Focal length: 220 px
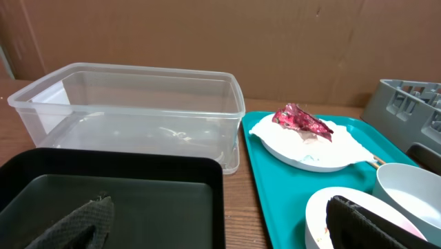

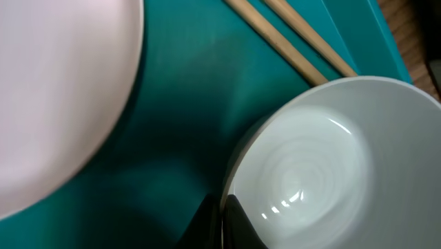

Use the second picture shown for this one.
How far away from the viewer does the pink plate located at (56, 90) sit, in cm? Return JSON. {"estimate_cm": 10.9}
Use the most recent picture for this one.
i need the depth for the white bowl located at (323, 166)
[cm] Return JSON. {"estimate_cm": 13.4}
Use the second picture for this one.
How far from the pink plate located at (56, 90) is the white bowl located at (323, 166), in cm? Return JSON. {"estimate_cm": 15.1}
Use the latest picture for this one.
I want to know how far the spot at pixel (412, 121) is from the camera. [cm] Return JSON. {"estimate_cm": 10.2}
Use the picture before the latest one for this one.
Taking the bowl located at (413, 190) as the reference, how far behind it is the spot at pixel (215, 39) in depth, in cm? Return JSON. {"estimate_cm": 21.9}
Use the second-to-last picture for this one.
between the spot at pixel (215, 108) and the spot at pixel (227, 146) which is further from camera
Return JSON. {"estimate": "spot at pixel (215, 108)"}
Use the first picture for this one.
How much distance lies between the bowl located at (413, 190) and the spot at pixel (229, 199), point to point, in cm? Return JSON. {"estimate_cm": 27.6}
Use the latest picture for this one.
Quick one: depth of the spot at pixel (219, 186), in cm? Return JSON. {"estimate_cm": 13.2}
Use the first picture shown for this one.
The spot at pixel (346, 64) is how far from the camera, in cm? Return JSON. {"estimate_cm": 58.3}
